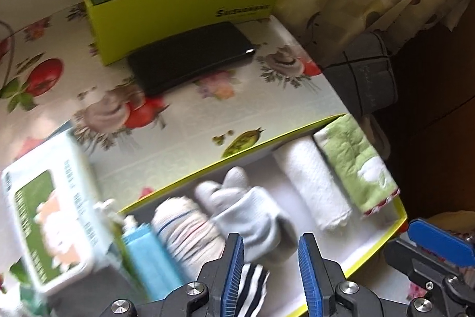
**Along whichever side is longest, how long is the white towel @ (300, 159)? (in centimeters) Answer in JSON.**
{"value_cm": 10.2}

**The white towel @ (300, 159) width? (in centimeters) Answer in JSON.**
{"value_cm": 4.0}

